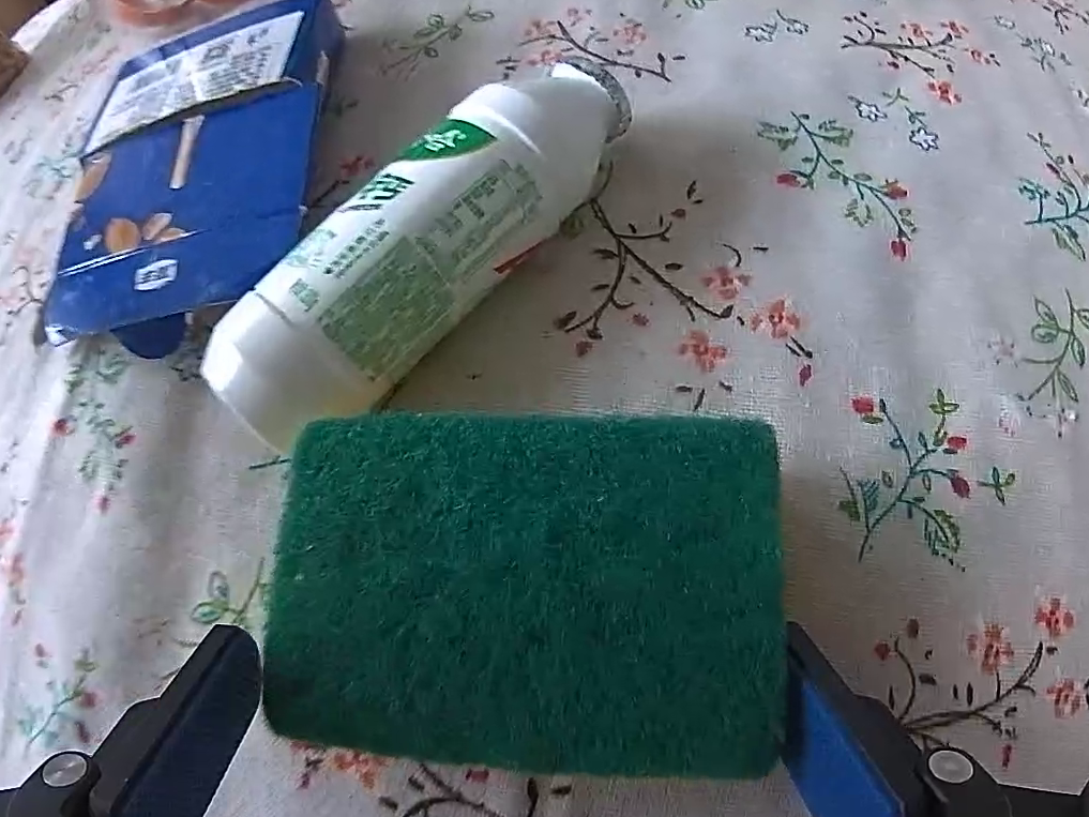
**Question:** Is the sponge more than 20 mm wide, edge to edge?
A) Yes B) No
**Answer:** A)

**Question:** What depth does the camera see the sponge at?
A) 26 mm B) 100 mm C) 51 mm
**Answer:** B)

